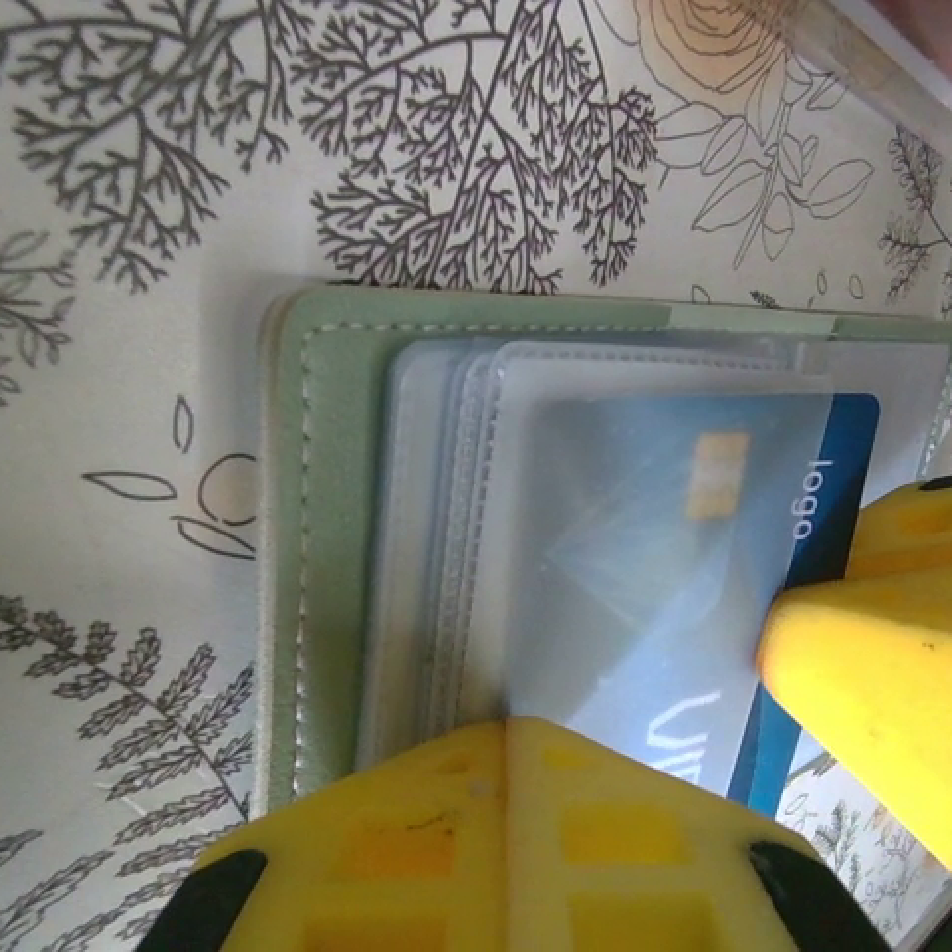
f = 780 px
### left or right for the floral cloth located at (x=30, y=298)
Left, judging by the image.

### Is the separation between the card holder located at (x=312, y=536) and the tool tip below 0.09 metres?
Yes.

